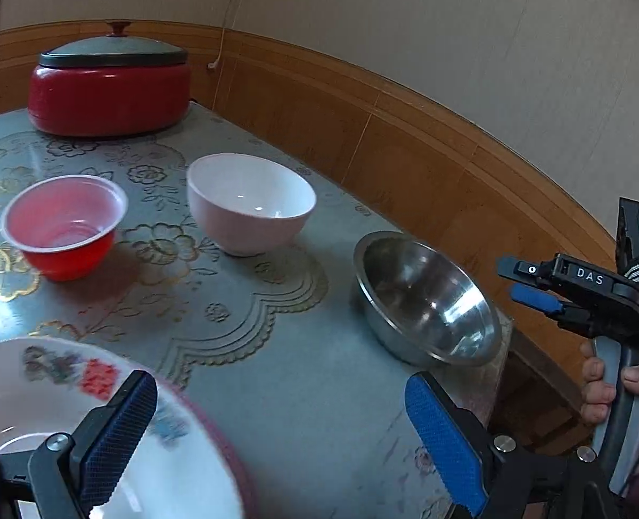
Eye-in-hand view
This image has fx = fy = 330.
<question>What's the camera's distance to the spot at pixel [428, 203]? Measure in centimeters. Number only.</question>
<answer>111.4</answer>
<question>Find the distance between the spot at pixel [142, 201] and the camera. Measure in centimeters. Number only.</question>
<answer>34.0</answer>
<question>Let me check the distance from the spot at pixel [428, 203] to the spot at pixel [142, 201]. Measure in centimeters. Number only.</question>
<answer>98.7</answer>
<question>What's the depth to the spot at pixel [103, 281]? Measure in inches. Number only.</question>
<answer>9.4</answer>
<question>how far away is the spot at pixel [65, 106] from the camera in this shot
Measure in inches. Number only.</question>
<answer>13.8</answer>
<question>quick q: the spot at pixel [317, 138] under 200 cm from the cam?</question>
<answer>yes</answer>
